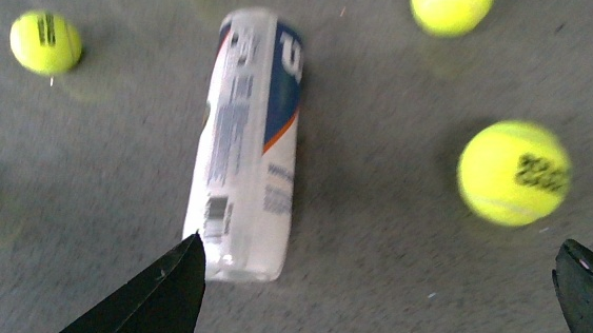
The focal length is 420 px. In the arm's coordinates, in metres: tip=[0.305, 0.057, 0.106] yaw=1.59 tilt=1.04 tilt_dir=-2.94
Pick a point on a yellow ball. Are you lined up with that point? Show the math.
Yellow ball: at (513, 170)
Where the gripper would land if lowered straight down: (438, 331)
Gap right in the image ≈ 0.056 m
Gap up in the image ≈ 0.079 m
Image right, in the arm's axes = (cos(yaw), sin(yaw)) = (cos(1.59), sin(1.59)) = (-0.019, 1.000)
Image up, in the arm's axes = (-sin(yaw), cos(yaw)) = (-1.000, -0.019)
Move = gap right × image right + gap up × image up = 0.056 × (-0.019, 1.000) + 0.079 × (-1.000, -0.019) = (-0.080, 0.054) m
Target = tip + move = (0.305, 0.057) + (-0.080, 0.054) = (0.225, 0.111) m
Length of the move = √((-0.080)² + 0.054²) = 0.097 m
Lined up (within 0.02 m)? 0.097 ≥ 0.02, so no
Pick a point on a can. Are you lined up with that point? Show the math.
Can: at (239, 207)
Where the gripper would land if lowered straight down: (438, 331)
Gap right in the image ≈ -0.116 m
Gap up in the image ≈ 0.071 m
Image right, in the arm's axes = (cos(yaw), sin(yaw)) = (cos(1.59), sin(1.59)) = (-0.019, 1.000)
Image up, in the arm's axes = (-sin(yaw), cos(yaw)) = (-1.000, -0.019)
Move = gap right × image right + gap up × image up = -0.116 × (-0.019, 1.000) + 0.071 × (-1.000, -0.019) = (-0.069, -0.117) m
Target = tip + move = (0.305, 0.057) + (-0.069, -0.117) = (0.236, -0.060) m
Length of the move = √((-0.069)² + (-0.117)²) = 0.136 m
Lined up (within 0.02 m)? 0.136 ≥ 0.02, so no
